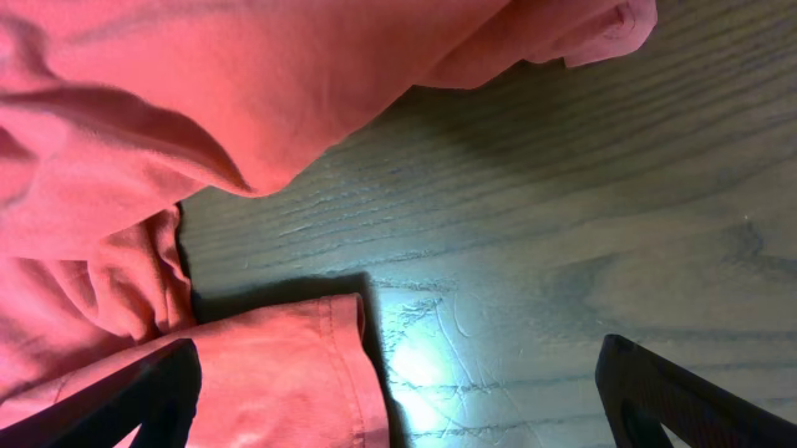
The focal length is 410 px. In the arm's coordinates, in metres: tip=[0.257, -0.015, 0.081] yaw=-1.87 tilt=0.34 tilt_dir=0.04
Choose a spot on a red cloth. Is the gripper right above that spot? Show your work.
Red cloth: pixel (172, 97)
Where the gripper would land: (419, 275)
Offset right in the image ≈ -0.114 m
Offset up in the image ≈ 0.082 m
Image right, in the arm's axes = (cos(yaw), sin(yaw)) = (cos(-1.87), sin(-1.87)) = (-0.295, -0.956)
Image up, in the arm's axes = (-sin(yaw), cos(yaw)) = (0.956, -0.295)
Move = offset right × image right + offset up × image up = -0.114 × (-0.295, -0.956) + 0.082 × (0.956, -0.295) = (0.112, 0.085) m
Goal = tip + move = (0.257, -0.015) + (0.112, 0.085) = (0.369, 0.070) m
Length of the move = √(0.112² + 0.085²) = 0.141 m
Lined up (within 0.02 m)? 0.141 ≥ 0.02, so no
